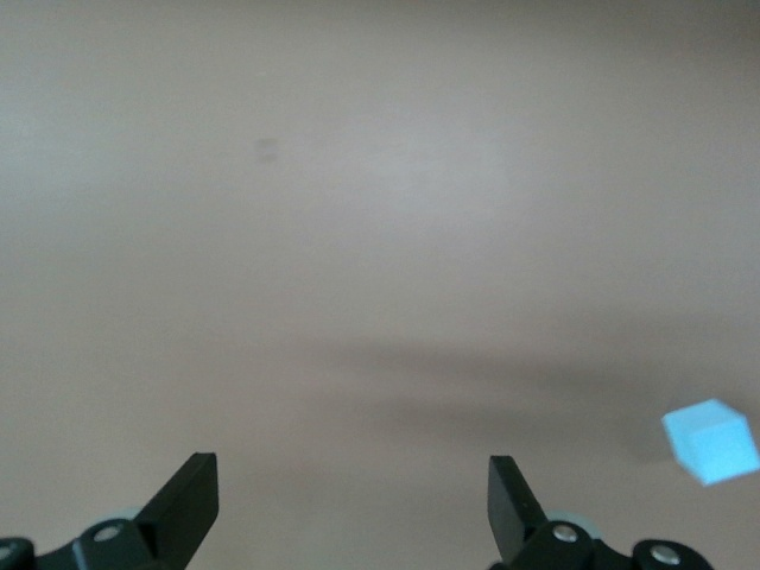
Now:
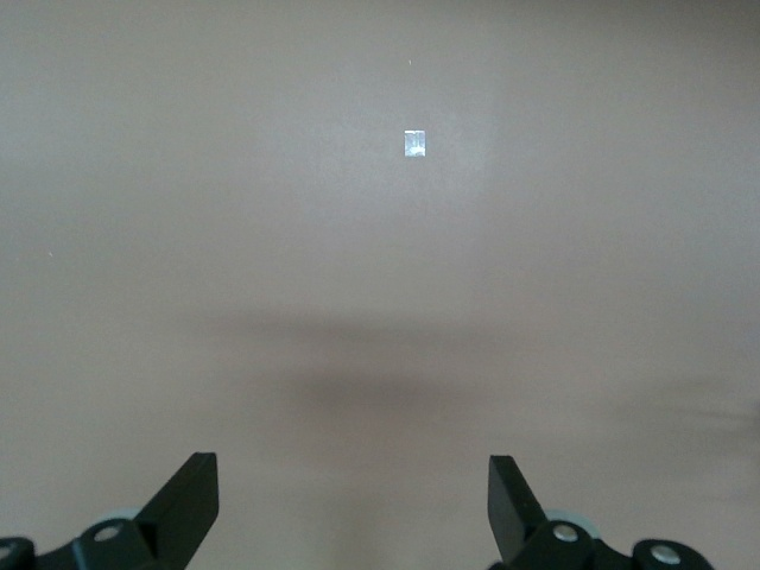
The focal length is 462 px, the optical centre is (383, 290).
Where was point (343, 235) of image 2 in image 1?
[196, 239]
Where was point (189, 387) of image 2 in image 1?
[63, 379]
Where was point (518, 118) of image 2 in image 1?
[356, 126]
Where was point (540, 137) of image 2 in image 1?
[378, 145]
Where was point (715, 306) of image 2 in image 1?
[570, 321]
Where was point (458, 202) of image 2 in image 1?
[301, 209]
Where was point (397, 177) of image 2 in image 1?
[243, 184]
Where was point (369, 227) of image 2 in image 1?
[219, 232]
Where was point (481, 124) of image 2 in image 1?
[321, 133]
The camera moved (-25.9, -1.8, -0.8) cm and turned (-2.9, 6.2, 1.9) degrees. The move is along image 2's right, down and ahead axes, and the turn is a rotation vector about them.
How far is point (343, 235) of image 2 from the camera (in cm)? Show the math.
Same point in image 1: (196, 239)
Lens distortion: small
With the camera's turn undone = (196, 239) rotated by (2.9, -6.2, -1.9) degrees = (131, 219)
Disparity in x = 131 - 343 = -212 px
Pixels from centre = 131 - 383 = -252 px
Depth = (focal length · move right - pixels from centre · move ahead) / disparity = (462 · (-25.9) - (-252) · (-0.8)) / (-212) = (-11965.8 - 201.6) / (-212) = -12167.4 / (-212) = 57.4 cm
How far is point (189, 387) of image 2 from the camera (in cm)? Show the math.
Same point in image 1: (63, 379)
Lens distortion: small
With the camera's turn undone = (63, 379) rotated by (2.9, -6.2, -1.9) degrees = (-11, 374)
Disparity in x = -11 - 189 = -200 px
Pixels from centre = -11 - 383 = -394 px
Depth = (focal length · move right - pixels from centre · move ahead) / disparity = (462 · (-25.9) - (-394) · (-0.8)) / (-200) = (-11965.8 - 315.2) / (-200) = -12281 / (-200) = 61.4 cm
